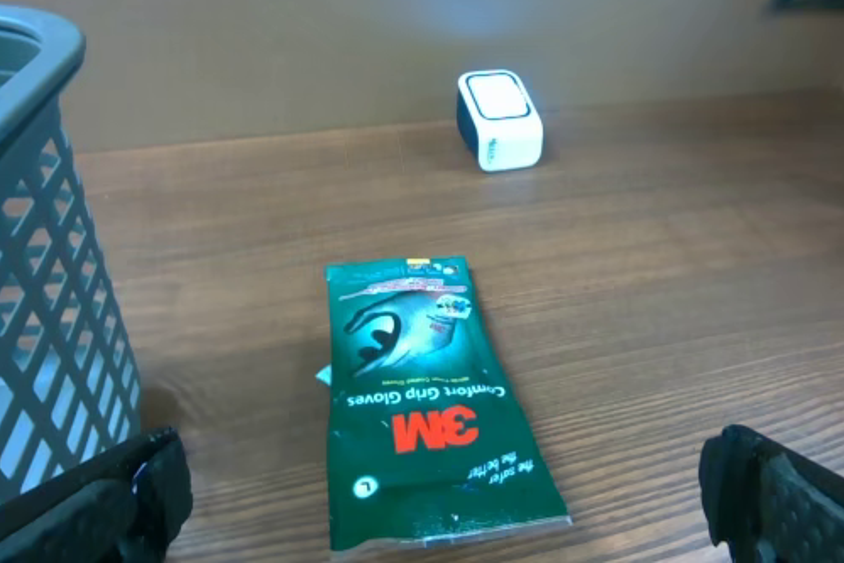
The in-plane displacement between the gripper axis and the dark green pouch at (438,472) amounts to 1.0 cm to the left and 19.4 cm down.
